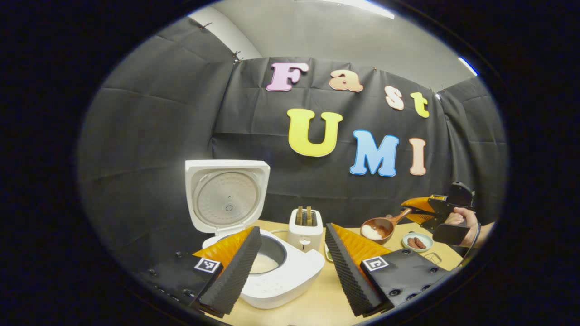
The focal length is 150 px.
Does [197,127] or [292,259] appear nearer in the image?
[292,259]

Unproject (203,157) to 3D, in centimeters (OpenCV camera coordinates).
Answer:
(-58.2, -5.7, 84.0)

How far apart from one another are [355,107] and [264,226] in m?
1.071

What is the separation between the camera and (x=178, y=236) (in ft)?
1.967

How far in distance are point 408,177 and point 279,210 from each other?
3.256 ft

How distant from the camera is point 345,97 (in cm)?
86.4

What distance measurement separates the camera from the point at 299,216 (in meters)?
0.586

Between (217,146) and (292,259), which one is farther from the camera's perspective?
(217,146)

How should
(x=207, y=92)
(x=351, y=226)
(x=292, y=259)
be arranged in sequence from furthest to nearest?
(x=351, y=226) > (x=207, y=92) > (x=292, y=259)

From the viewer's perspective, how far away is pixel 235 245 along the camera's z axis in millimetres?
98

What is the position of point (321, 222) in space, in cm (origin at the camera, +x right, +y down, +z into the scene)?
(13.0, 28.2, 56.6)

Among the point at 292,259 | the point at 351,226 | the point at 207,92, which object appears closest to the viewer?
the point at 292,259

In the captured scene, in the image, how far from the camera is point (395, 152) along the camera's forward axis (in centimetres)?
82.7

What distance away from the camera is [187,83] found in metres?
0.565

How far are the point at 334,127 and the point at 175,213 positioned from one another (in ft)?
3.859

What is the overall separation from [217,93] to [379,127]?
46.93 inches

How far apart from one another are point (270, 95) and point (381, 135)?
843 mm

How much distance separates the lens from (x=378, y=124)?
2.761 ft

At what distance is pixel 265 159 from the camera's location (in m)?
0.911

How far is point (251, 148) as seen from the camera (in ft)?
2.988

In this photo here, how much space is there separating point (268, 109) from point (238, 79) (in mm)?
421

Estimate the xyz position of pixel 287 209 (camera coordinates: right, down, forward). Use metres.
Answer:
(-0.022, 0.336, 0.918)

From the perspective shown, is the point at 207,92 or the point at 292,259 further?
the point at 207,92
